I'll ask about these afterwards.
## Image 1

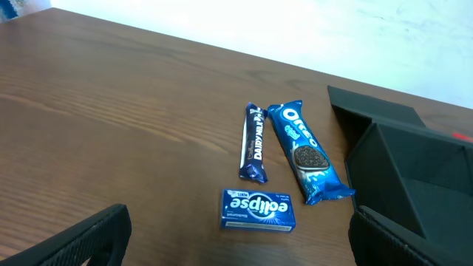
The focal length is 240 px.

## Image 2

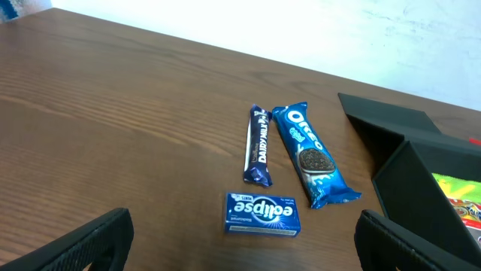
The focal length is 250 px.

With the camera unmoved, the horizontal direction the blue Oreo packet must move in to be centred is left.
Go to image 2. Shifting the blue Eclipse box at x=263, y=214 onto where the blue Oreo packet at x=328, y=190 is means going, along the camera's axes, 0.074 m right, 0.019 m up and 0.024 m forward.
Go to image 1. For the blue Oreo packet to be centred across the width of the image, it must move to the left.
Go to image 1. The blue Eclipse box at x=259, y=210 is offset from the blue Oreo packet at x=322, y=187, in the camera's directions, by 0.074 m left, 0.018 m down and 0.025 m back.
